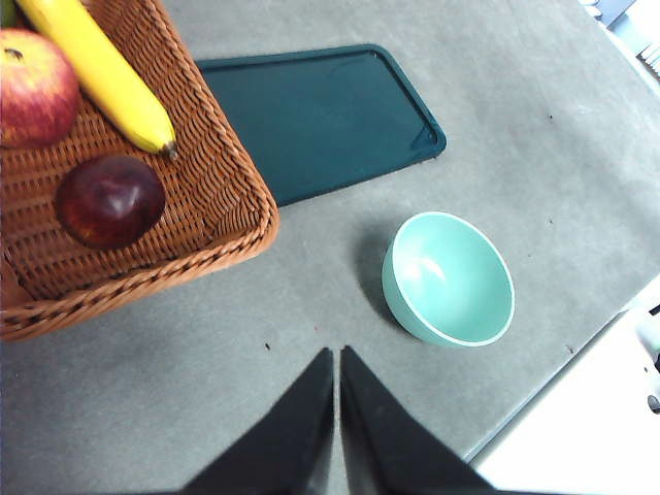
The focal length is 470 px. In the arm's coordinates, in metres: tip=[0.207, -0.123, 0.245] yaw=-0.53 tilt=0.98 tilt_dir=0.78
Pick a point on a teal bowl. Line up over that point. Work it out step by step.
Teal bowl: at (451, 279)
Spot straight below the gripper: (216, 476)
Gap right in the picture: about 0.198 m
Gap up in the picture: about 0.177 m
Picture right, in the arm's axes = (cos(yaw), sin(yaw)) = (cos(-0.53), sin(-0.53)) = (0.863, -0.506)
Picture up, in the arm's axes = (-sin(yaw), cos(yaw)) = (0.506, 0.863)
Move = gap right * picture right + gap up * picture up = 0.198 * (0.863, -0.506) + 0.177 * (0.506, 0.863) = (0.260, 0.053) m
New position = tip + move = (0.207, -0.123) + (0.260, 0.053) = (0.467, -0.070) m
Distance to move = sqrt(0.260^2 + 0.053^2) = 0.265 m
Lined up to begin with (within 0.02 m)? 0.265 >= 0.02, so no
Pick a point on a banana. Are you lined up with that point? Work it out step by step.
Banana: at (104, 72)
Spot straight below the gripper: (216, 476)
Gap right in the picture: about -0.125 m
Gap up in the picture: about 0.253 m
Picture right, in the arm's axes = (cos(yaw), sin(yaw)) = (cos(-0.53), sin(-0.53)) = (0.863, -0.506)
Picture up, in the arm's axes = (-sin(yaw), cos(yaw)) = (0.506, 0.863)
Move = gap right * picture right + gap up * picture up = -0.125 * (0.863, -0.506) + 0.253 * (0.506, 0.863) = (0.020, 0.282) m
New position = tip + move = (0.207, -0.123) + (0.020, 0.282) = (0.227, 0.159) m
Distance to move = sqrt(0.020^2 + 0.282^2) = 0.283 m
Lined up (within 0.02 m)? 0.283 >= 0.02, so no
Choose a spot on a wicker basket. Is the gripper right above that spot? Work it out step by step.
Wicker basket: at (222, 180)
Spot straight below the gripper: (216, 476)
Gap right in the picture: about -0.030 m
Gap up in the picture: about 0.193 m
Picture right, in the arm's axes = (cos(yaw), sin(yaw)) = (cos(-0.53), sin(-0.53)) = (0.863, -0.506)
Picture up, in the arm's axes = (-sin(yaw), cos(yaw)) = (0.506, 0.863)
Move = gap right * picture right + gap up * picture up = -0.030 * (0.863, -0.506) + 0.193 * (0.506, 0.863) = (0.072, 0.182) m
New position = tip + move = (0.207, -0.123) + (0.072, 0.182) = (0.279, 0.059) m
Distance to move = sqrt(0.072^2 + 0.182^2) = 0.196 m
Lined up (within 0.02 m)? 0.196 >= 0.02, so no
